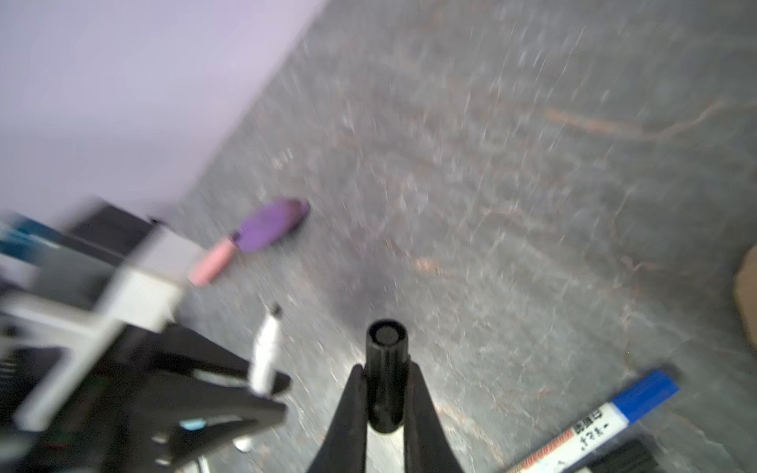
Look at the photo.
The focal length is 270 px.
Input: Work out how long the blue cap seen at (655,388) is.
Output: Maybe 3.4 centimetres.
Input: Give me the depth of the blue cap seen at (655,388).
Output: It's roughly 16.1 centimetres from the lens.
